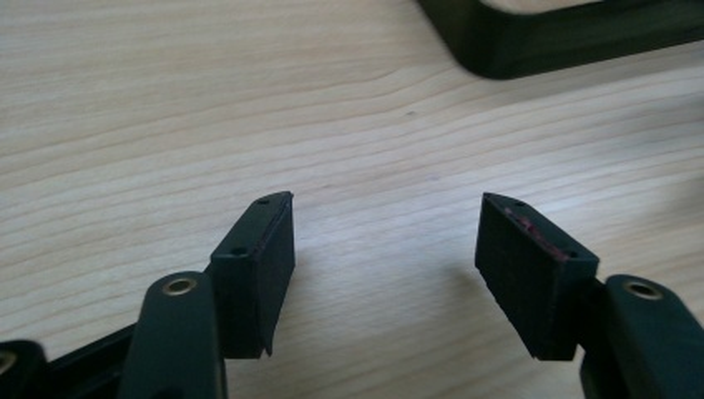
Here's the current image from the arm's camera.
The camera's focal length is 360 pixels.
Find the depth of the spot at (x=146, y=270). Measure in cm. 11.0
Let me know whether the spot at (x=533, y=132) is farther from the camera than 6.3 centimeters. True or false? True.
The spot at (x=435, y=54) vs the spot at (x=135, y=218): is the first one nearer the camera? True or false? False.
